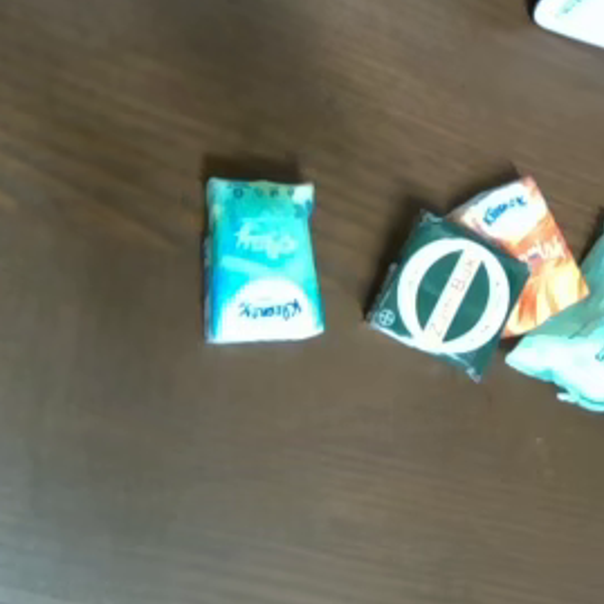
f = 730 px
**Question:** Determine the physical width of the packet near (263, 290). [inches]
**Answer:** Close to 1.9 inches.

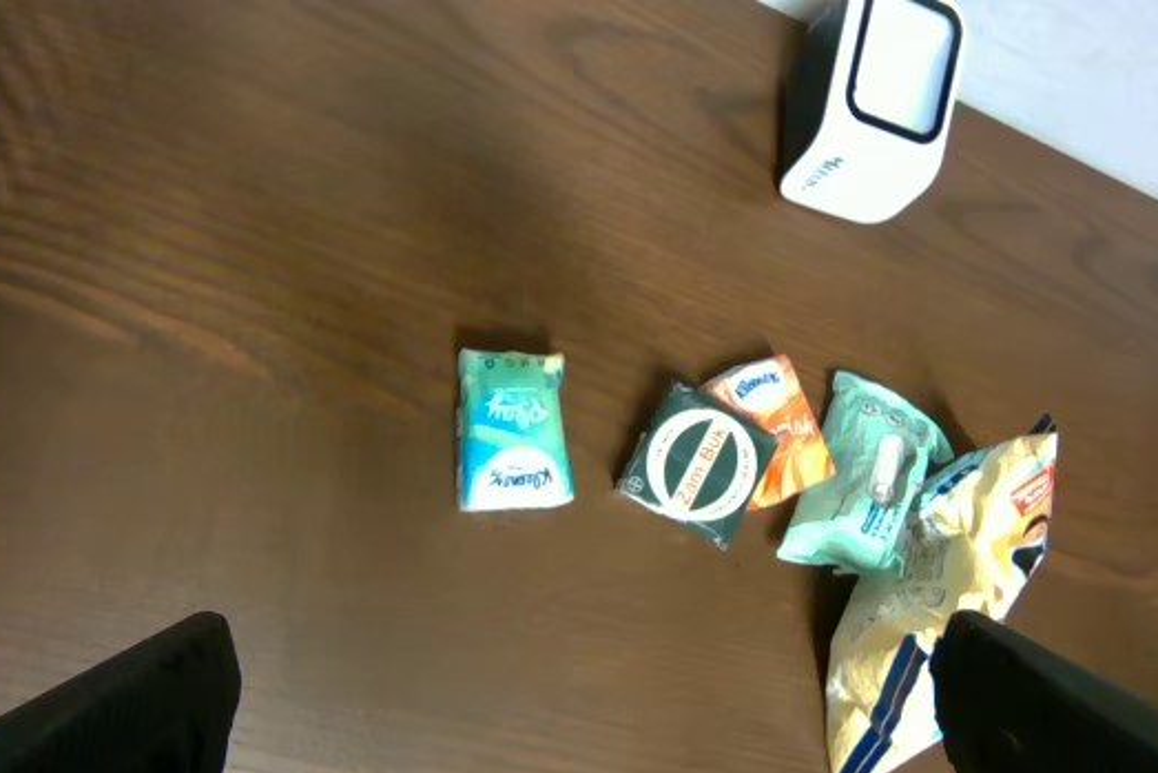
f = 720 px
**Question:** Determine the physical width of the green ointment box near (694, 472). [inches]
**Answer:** Close to 2.3 inches.

